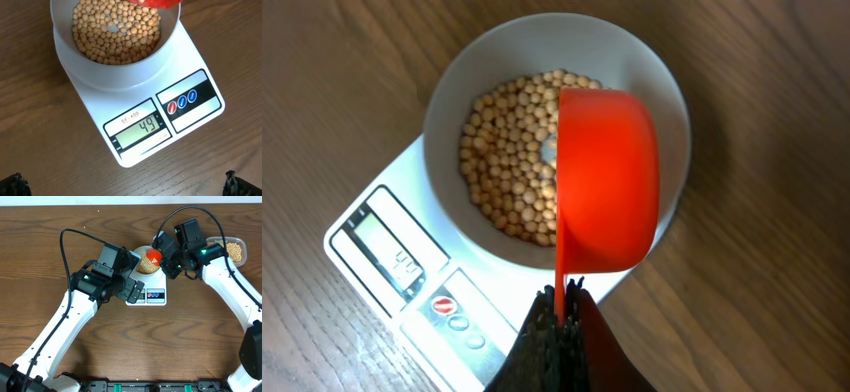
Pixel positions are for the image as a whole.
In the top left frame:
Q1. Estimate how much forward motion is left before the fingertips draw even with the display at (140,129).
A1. Roughly 14.6 cm.

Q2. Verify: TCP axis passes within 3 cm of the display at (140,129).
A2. No.

